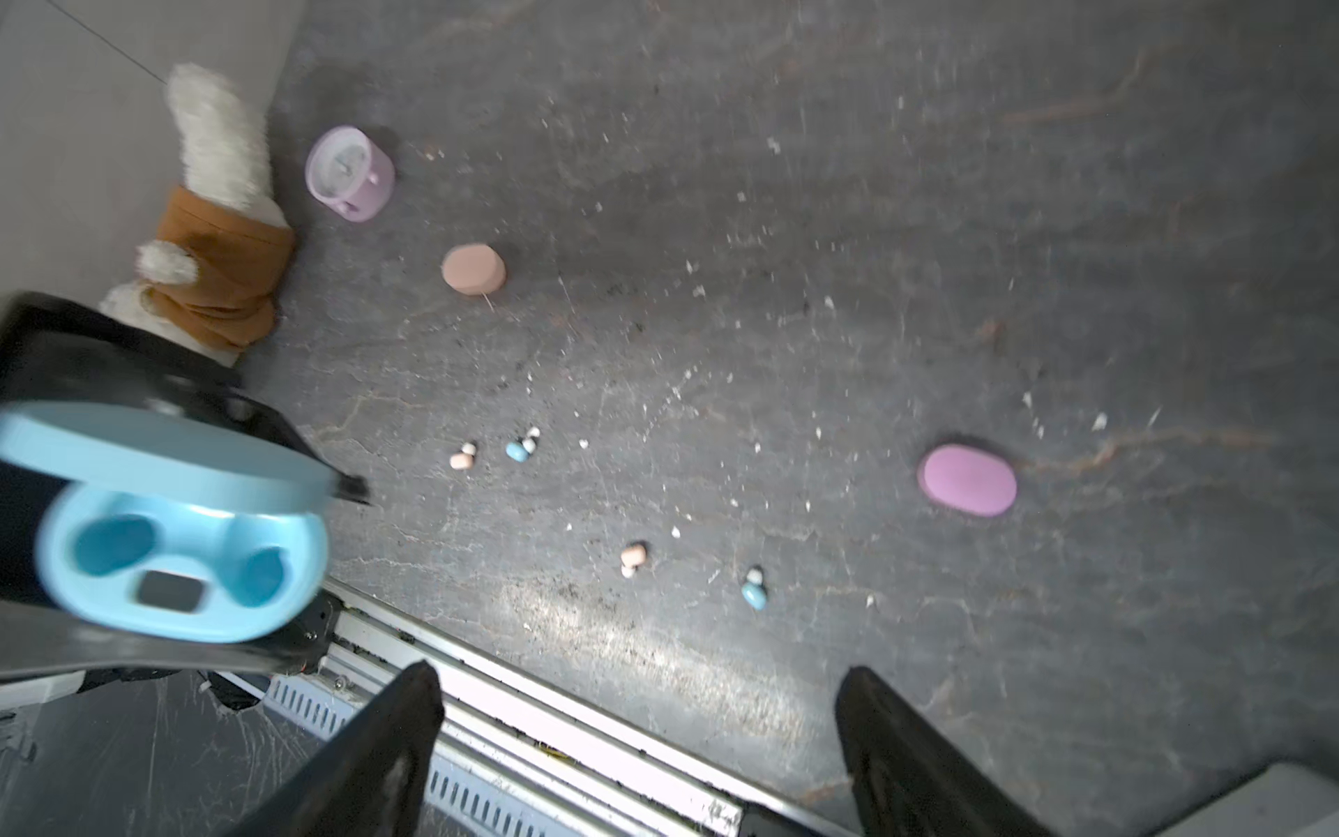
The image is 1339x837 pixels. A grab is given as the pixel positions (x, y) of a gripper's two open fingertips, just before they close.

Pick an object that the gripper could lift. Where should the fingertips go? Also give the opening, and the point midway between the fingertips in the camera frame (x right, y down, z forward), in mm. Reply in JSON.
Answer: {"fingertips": [[946, 522], [968, 439]], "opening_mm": 62, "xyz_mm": [241, 43, 356]}

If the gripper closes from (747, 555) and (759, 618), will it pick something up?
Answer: Yes

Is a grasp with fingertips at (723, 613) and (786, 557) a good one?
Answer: Yes

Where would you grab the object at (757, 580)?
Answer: [[729, 590], [777, 582]]

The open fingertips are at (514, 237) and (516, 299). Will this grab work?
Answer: No

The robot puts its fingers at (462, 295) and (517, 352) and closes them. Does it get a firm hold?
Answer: No

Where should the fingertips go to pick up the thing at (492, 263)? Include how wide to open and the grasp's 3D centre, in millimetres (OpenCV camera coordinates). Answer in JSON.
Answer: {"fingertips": [[444, 289], [517, 256]], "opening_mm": 85, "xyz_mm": [-163, -140, 478]}

